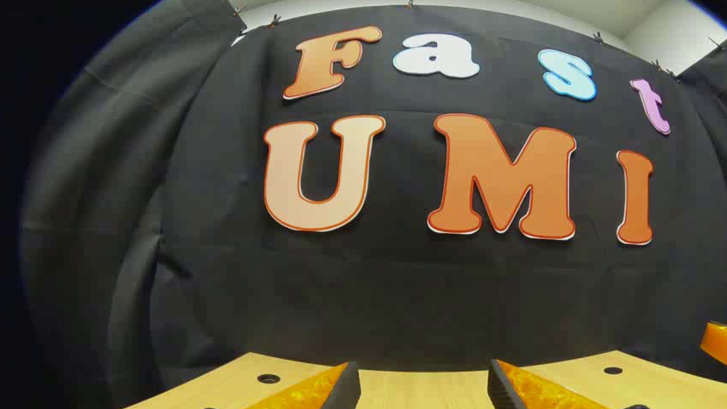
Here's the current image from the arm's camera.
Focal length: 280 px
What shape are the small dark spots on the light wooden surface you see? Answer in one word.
Round
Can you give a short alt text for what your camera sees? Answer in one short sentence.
Colourful cut-out letters spell 'Fast UMI' on a black curtain behind a light wooden table.
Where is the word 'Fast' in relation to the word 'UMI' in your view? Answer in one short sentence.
The word 'Fast' is above the word 'UMI'.
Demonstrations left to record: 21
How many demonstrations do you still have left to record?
21 demonstrations
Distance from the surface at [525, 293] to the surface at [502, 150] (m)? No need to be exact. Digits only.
0.40
